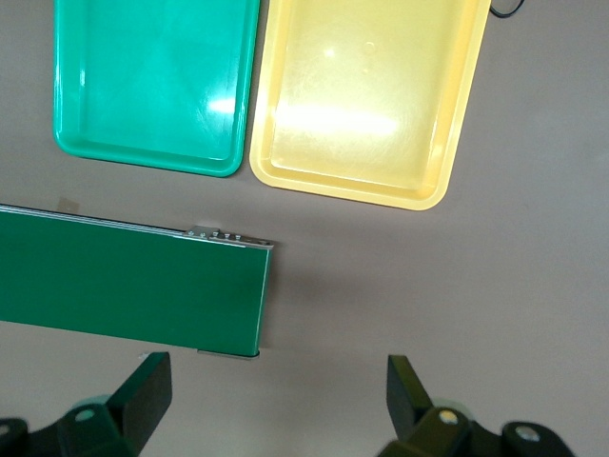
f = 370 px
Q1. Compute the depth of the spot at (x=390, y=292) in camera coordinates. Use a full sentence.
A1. Seen from the camera, the spot at (x=390, y=292) lies at a depth of 54.5 cm.

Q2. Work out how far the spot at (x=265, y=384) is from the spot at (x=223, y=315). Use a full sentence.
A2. From the spot at (x=265, y=384) to the spot at (x=223, y=315) it is 16.7 cm.

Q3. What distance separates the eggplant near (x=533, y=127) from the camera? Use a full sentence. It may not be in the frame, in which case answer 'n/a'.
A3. n/a

